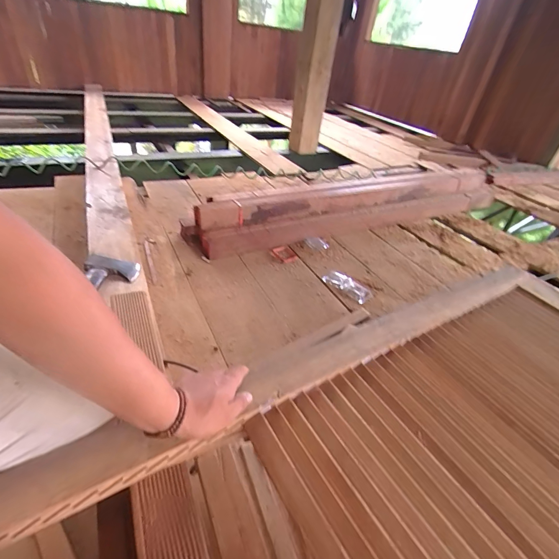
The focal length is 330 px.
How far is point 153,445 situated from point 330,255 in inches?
34.53

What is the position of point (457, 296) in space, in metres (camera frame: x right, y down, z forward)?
(0.417, 0.041, 0.765)

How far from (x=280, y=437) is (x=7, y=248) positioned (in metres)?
0.365

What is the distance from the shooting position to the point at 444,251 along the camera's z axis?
4.347 feet

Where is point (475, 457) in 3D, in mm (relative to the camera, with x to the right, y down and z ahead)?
(275, 251, 460)

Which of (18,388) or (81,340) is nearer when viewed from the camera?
(81,340)

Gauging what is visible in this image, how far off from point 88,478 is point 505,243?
1.608 meters

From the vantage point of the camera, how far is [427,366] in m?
0.586

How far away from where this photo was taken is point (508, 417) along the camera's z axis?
0.533 meters

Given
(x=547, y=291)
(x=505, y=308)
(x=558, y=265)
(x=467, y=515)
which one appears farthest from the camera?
(x=558, y=265)

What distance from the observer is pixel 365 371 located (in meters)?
0.552

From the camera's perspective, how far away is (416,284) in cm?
107.1

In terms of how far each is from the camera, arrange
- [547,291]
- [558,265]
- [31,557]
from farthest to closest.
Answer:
[558,265] > [547,291] > [31,557]

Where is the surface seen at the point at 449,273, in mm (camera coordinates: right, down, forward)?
(574, -20, 1106)

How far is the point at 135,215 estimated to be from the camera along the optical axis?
1223mm

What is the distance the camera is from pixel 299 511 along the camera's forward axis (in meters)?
0.378

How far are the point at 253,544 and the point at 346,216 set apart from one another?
3.510 ft

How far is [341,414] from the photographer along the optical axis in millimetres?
484

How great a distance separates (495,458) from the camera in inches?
18.39

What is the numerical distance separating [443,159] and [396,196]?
1.450 meters

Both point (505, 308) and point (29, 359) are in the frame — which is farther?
point (505, 308)

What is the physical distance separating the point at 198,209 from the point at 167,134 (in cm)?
163.3
